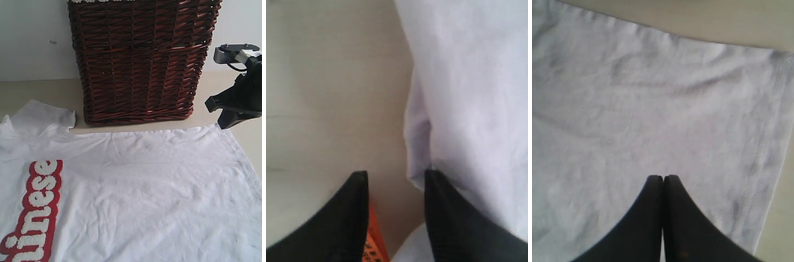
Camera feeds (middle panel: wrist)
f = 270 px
> Homework: in the wrist camera image, how far above or below the gripper axis is the shirt near 493,98? I need it in inches. Leave out the unit. Positive means down.
-1.3
> Which direction, left or right, aligns the end effector with the shirt near 493,98?
right
> Tell me how much farther the gripper must advance to line up with the shirt near 493,98. I need it in inches. Leave out the unit.
1.1
